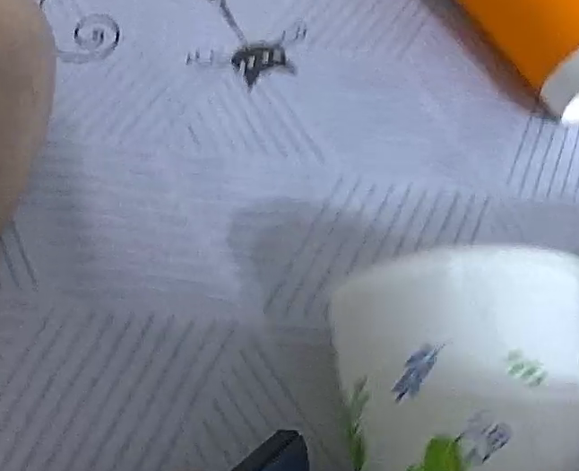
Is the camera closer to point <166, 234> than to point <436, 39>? yes
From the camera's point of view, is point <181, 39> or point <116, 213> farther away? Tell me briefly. Point <181, 39> is deeper.
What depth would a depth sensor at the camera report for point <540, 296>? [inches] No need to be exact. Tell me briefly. Depth: 5 inches.
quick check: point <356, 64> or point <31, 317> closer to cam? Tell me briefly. Closer: point <31, 317>
